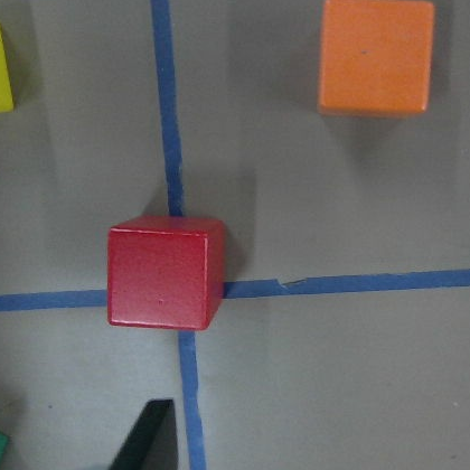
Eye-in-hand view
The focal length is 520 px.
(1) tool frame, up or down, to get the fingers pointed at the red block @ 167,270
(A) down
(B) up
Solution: B
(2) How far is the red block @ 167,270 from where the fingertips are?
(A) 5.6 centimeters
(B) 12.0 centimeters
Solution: B
